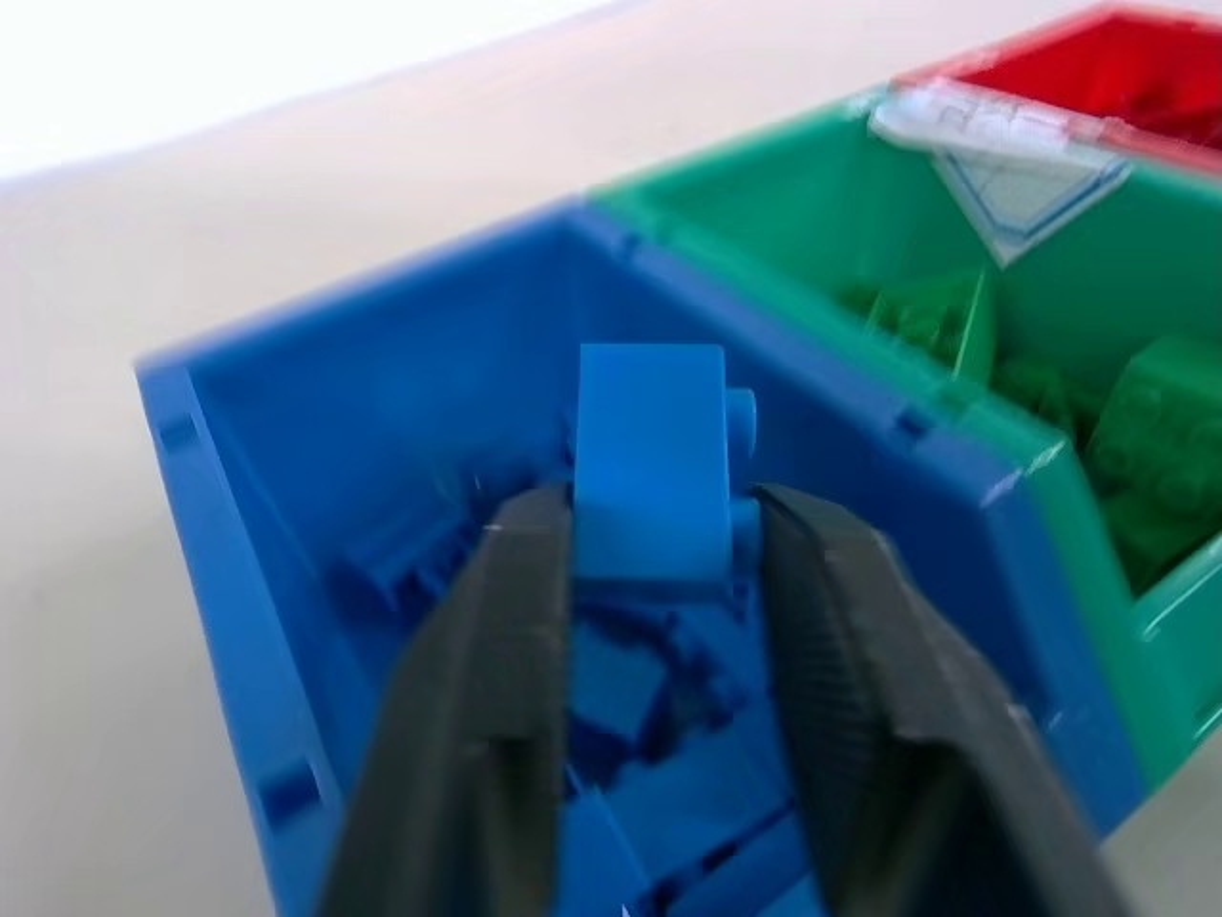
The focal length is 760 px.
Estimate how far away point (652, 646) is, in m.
0.174
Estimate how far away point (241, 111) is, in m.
0.521
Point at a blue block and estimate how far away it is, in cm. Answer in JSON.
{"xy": [650, 488], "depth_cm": 9.4}
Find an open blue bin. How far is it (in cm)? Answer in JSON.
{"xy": [212, 480], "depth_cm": 14.5}
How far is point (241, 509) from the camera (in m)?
0.144
